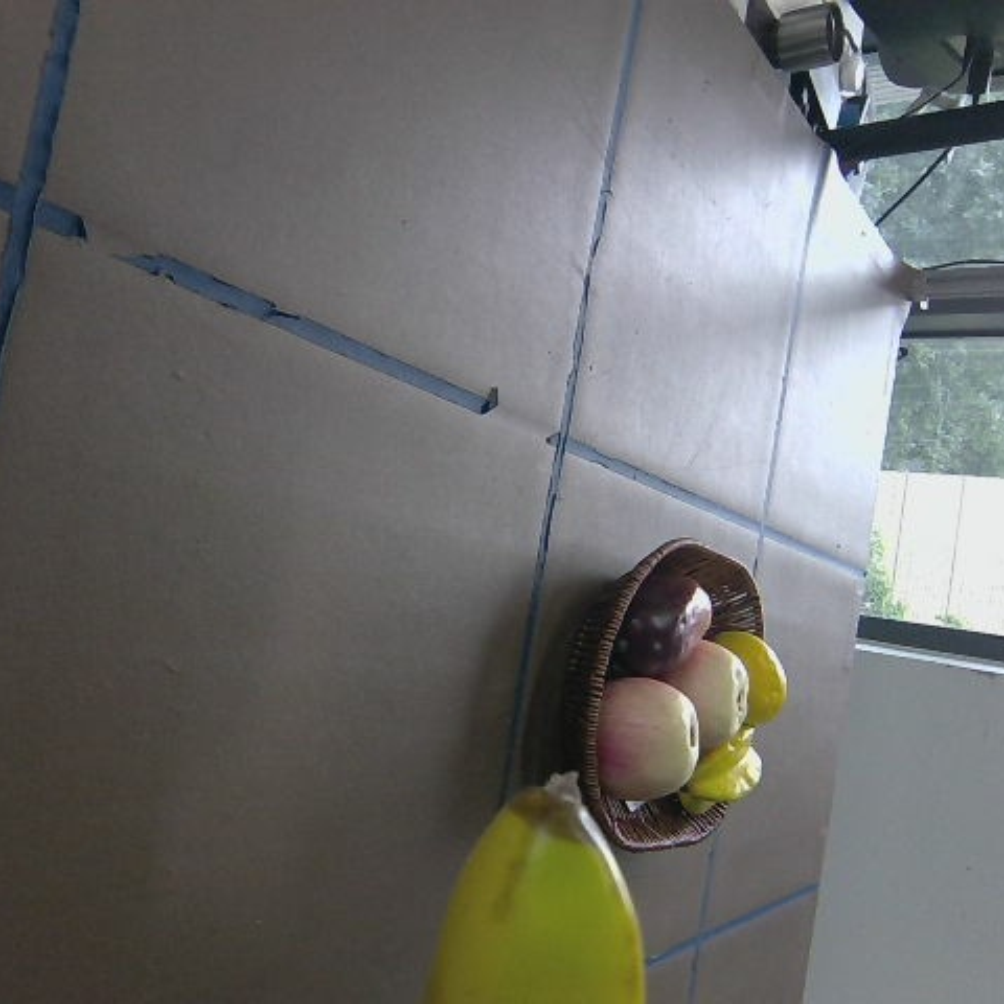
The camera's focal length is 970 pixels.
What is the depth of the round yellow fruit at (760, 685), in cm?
77.0
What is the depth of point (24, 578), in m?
0.360
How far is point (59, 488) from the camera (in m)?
0.368
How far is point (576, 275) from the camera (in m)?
0.641
